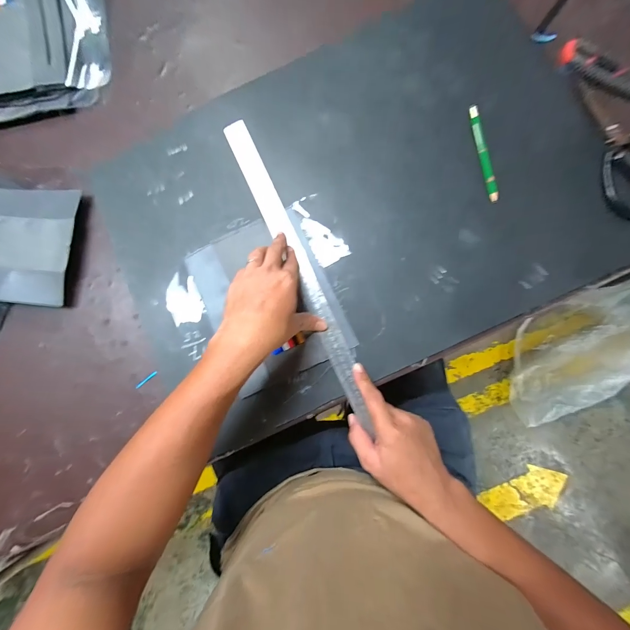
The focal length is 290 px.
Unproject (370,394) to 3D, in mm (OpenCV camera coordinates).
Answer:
(67, 96, 353)

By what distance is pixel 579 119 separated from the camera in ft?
1.274

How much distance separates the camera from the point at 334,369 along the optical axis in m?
0.390

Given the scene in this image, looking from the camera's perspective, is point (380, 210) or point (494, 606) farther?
point (380, 210)

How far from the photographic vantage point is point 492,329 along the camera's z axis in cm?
37.9

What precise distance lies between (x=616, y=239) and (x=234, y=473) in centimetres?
63.5

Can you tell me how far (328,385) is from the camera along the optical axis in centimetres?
39.1

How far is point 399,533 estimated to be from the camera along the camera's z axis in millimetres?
296

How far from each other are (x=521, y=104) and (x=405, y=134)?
0.154 m

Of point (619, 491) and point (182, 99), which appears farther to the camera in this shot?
point (619, 491)

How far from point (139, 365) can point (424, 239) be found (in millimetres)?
438

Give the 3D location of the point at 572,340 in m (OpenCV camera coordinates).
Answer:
(0.888, 0.089, 1.005)

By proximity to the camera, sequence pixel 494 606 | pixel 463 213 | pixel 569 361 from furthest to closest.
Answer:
pixel 569 361, pixel 463 213, pixel 494 606

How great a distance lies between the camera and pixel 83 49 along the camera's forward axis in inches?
18.72

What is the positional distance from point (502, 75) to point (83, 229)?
64.3 centimetres

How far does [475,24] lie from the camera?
416mm

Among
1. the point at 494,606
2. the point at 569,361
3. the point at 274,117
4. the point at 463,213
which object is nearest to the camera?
the point at 494,606

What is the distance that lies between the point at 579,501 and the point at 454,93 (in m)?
1.401

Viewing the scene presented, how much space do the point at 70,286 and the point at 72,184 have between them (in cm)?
16.8

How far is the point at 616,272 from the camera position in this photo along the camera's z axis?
37.1cm

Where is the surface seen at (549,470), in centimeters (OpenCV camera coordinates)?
(85.5, 56.9, 106.3)

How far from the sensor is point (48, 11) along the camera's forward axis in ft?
1.513
